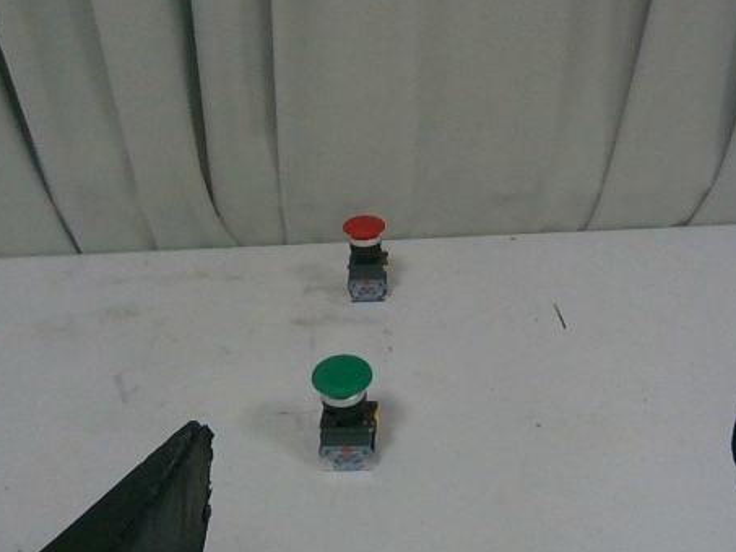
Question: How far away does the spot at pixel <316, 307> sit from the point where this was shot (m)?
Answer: 0.604 m from the camera.

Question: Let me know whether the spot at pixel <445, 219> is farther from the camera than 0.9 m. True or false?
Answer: False

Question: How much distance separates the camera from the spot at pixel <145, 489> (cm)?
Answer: Around 8.3 cm.

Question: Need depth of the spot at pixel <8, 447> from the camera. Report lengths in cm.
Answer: Around 47.2 cm.

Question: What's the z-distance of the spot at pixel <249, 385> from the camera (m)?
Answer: It's about 0.516 m away.

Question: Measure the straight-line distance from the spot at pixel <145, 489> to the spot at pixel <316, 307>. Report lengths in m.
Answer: Roughly 0.521 m.

